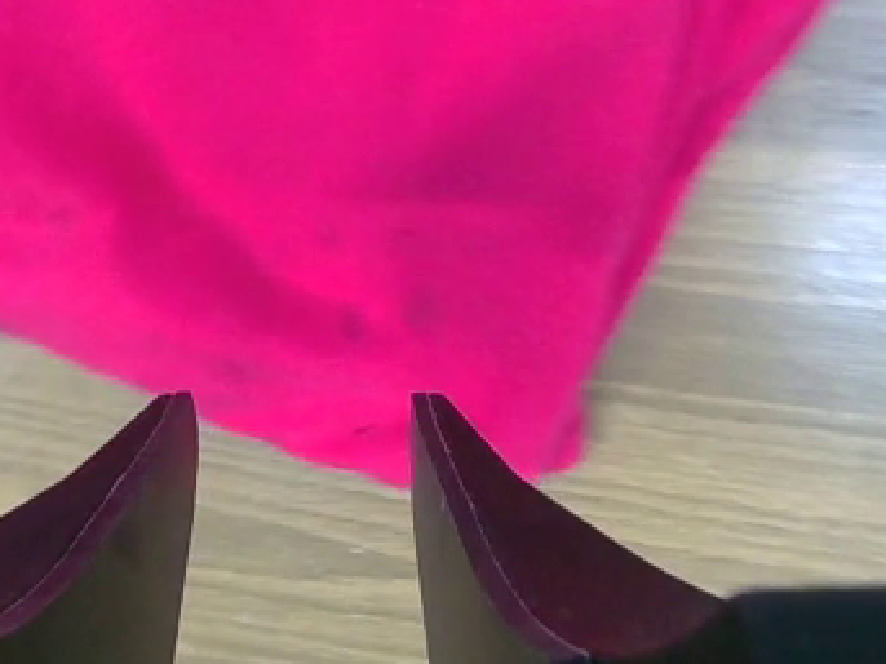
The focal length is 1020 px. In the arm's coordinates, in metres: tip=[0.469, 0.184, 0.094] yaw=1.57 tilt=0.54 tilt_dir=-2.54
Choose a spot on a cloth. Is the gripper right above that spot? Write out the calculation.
Cloth: pixel (267, 32)
Going straight down, the gripper lands at: (403, 266)
Gap right in the picture ≈ -0.026 m
Gap up in the picture ≈ 0.045 m
Picture right, in the arm's axes = (cos(yaw), sin(yaw)) = (cos(1.57), sin(1.57)) = (0.001, 1.000)
Picture up, in the arm's axes = (-sin(yaw), cos(yaw)) = (-1.000, 0.001)
Move = gap right × picture right + gap up × picture up = -0.026 × (0.001, 1.000) + 0.045 × (-1.000, 0.001) = (-0.045, -0.026) m
New position = tip + move = (0.469, 0.184) + (-0.045, -0.026) = (0.424, 0.158) m
Length of the move = √((-0.045)² + (-0.026)²) = 0.052 m
Lined up (within 0.02 m)? 0.052 ≥ 0.02, so no
